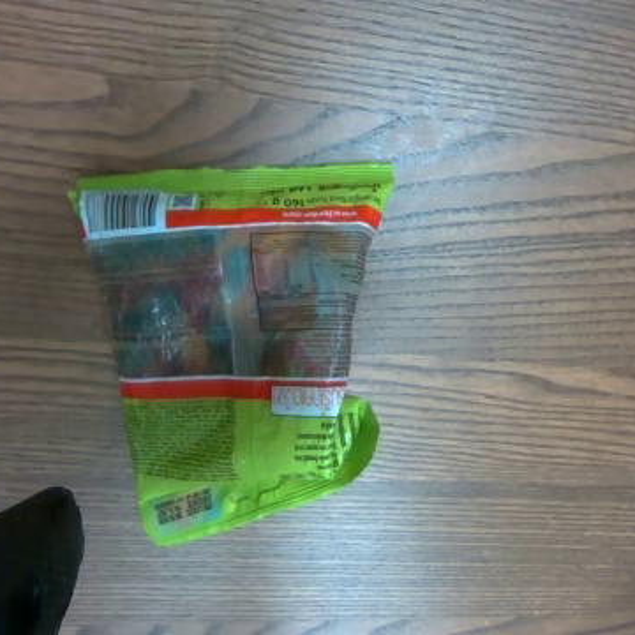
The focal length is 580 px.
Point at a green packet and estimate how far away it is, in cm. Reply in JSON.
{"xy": [228, 247], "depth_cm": 24.2}
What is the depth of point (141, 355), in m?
0.256
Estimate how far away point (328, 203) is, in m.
0.248
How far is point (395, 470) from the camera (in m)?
0.319
